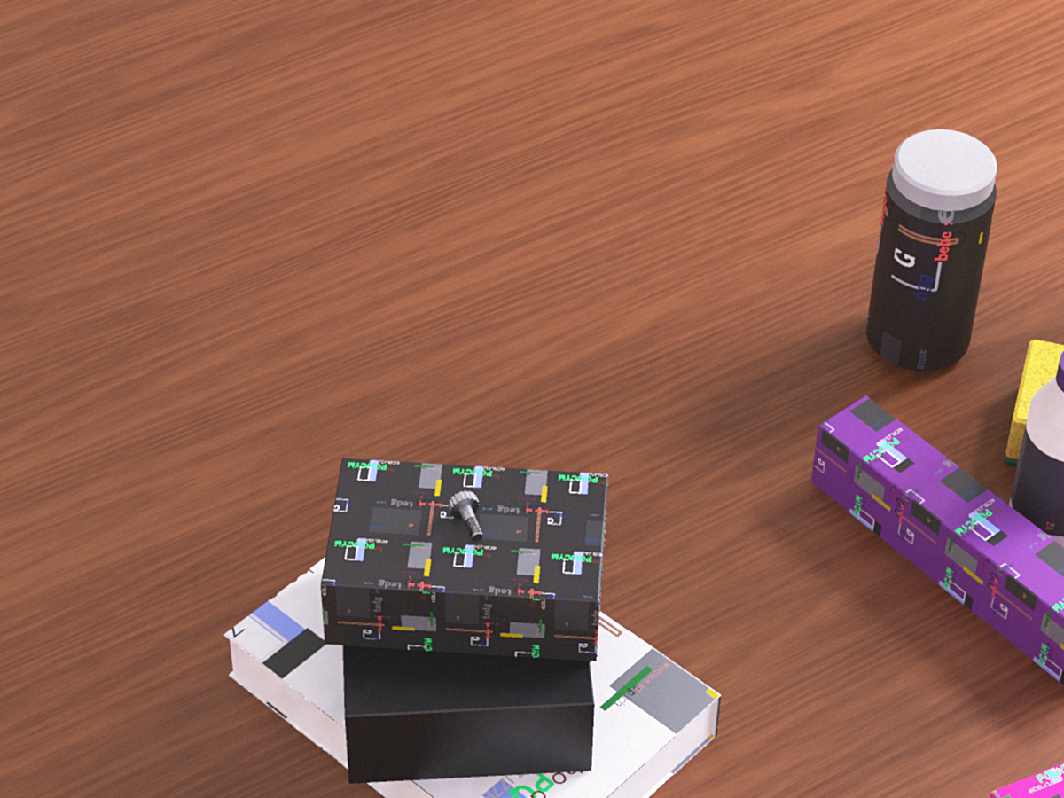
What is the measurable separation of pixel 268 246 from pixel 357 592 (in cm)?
41.2

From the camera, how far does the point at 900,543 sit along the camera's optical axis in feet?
4.605

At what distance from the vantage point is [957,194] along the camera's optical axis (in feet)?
4.627

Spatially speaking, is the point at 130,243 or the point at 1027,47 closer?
the point at 130,243

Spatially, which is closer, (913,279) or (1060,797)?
(1060,797)

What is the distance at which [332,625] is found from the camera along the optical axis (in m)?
1.237

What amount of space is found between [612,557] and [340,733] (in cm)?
19.7

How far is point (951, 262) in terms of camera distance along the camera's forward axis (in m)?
1.442

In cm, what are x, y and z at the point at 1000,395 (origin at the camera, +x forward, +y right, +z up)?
(149.6, 26.9, 0.2)

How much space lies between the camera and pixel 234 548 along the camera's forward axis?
1.407 meters

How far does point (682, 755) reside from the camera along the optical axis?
1.305 meters

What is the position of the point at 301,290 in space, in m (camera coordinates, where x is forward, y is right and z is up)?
(1.552, -0.138, 0.065)

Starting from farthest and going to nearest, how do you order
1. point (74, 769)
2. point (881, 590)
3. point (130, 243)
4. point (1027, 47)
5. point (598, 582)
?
point (1027, 47)
point (130, 243)
point (881, 590)
point (74, 769)
point (598, 582)

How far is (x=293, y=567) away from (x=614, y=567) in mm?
173

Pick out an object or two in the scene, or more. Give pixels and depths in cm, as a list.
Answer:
- jar [931,249]: 143.5 cm
- bolt [466,512]: 123.6 cm

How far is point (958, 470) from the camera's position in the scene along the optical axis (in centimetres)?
139.0

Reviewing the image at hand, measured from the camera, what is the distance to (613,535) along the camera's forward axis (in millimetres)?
1416

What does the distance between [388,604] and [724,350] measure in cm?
36.9
